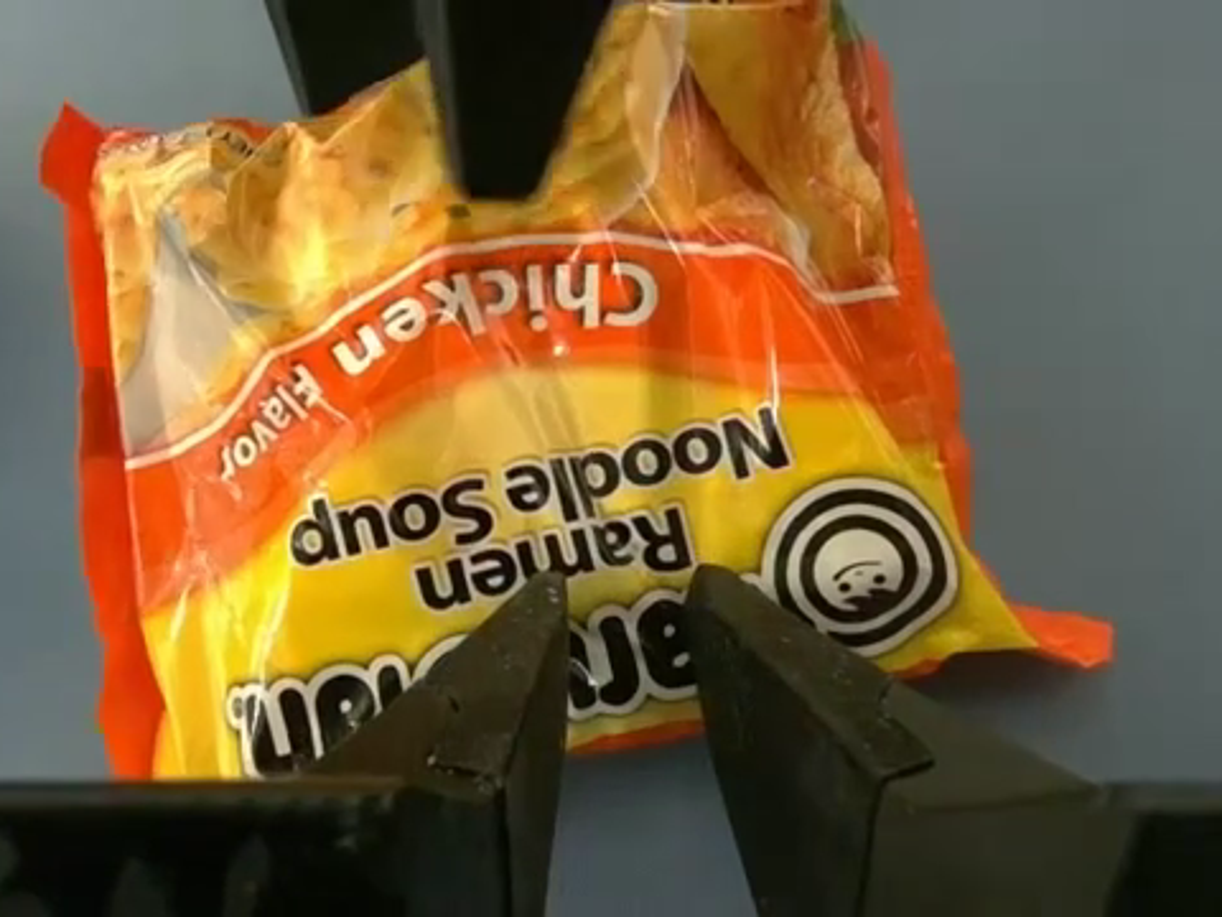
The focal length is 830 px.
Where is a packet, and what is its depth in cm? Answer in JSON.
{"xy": [436, 396], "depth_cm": 10.5}
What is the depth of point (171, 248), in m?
0.116
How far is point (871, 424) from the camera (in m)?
0.103
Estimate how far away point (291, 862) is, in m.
0.036
